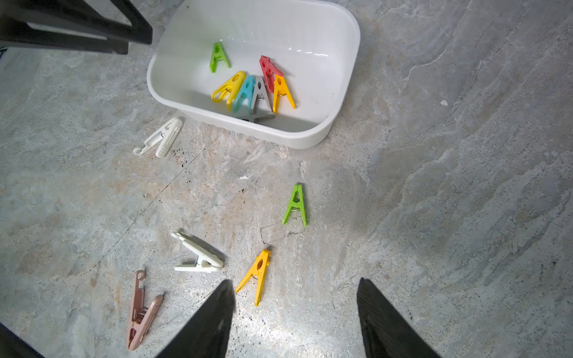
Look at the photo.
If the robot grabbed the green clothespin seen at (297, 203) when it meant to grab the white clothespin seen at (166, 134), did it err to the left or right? Right
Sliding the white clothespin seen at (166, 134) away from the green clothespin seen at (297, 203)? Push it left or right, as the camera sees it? Left
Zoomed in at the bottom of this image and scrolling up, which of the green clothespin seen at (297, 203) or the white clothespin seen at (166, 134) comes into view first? The green clothespin
